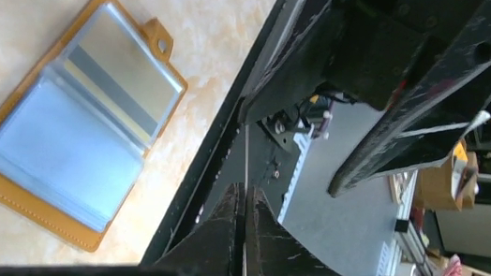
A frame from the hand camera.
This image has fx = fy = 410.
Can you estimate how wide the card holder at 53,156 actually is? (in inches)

3.8 inches

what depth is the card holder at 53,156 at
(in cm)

25.2 centimeters

